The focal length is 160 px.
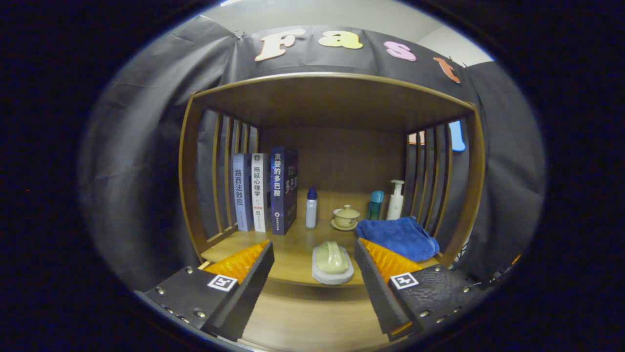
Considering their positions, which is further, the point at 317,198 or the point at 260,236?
the point at 317,198

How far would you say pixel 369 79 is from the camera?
0.554 feet

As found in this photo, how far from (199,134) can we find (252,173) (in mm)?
453

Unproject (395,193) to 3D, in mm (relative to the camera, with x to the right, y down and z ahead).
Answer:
(243, 38, 448)

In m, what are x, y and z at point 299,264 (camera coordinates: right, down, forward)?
(-0.033, 0.192, 0.285)

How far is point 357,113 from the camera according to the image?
33.4cm

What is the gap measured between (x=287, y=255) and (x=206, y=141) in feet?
2.017

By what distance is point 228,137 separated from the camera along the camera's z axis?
0.347 metres

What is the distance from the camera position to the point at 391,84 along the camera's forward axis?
168mm

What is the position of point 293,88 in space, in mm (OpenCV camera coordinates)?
(-36, -176, 216)

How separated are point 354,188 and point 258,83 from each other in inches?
17.90

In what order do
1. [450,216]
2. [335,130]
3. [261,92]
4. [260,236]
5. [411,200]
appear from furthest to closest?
[450,216] → [335,130] → [411,200] → [260,236] → [261,92]

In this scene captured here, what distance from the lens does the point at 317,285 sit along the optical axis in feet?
0.735

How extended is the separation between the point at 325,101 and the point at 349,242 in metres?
0.385

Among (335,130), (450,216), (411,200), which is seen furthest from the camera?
(450,216)

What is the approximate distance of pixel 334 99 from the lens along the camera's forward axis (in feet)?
0.864

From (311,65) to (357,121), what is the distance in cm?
42.4

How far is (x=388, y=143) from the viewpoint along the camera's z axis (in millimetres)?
503

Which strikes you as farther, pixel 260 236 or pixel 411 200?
pixel 411 200

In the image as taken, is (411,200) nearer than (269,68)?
Yes

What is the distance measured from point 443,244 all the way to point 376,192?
27.50 inches

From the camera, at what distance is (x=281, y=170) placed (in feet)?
1.268

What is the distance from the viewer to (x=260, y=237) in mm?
387
